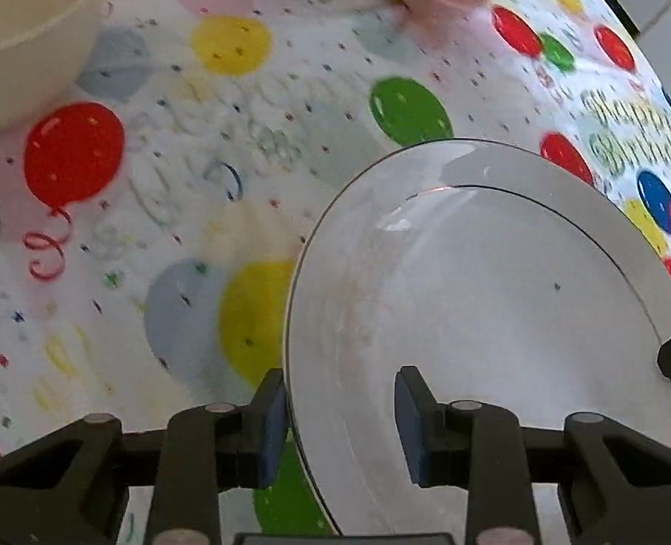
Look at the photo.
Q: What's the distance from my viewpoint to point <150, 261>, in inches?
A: Around 7.8 inches.
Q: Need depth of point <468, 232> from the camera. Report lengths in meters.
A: Around 0.210 meters.
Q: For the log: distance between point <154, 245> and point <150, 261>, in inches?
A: Around 0.3 inches.
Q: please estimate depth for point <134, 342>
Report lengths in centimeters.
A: Around 18.4 centimeters.
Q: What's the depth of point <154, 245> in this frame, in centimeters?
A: Around 20.1 centimeters.
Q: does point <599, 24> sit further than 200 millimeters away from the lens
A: Yes.
